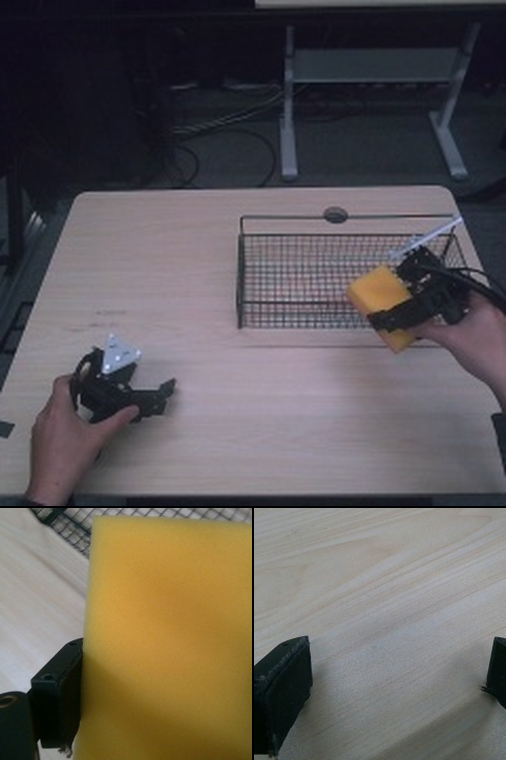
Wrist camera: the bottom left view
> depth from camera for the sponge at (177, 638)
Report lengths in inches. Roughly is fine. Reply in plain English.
The distance from the camera to the sponge at (177, 638) is 3 in.
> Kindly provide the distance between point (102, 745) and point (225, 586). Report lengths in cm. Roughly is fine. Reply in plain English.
Measured point to point, point (102, 745) and point (225, 586) are 7 cm apart.
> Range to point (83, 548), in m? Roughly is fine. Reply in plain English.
In camera coordinates, point (83, 548) has a depth of 0.26 m.
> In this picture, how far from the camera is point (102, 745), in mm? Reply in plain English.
Point (102, 745) has a depth from the camera of 83 mm.
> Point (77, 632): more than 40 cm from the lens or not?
no
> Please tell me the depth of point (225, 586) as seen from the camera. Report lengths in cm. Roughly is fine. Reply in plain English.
Along the camera's viewing axis, point (225, 586) is 8 cm out.
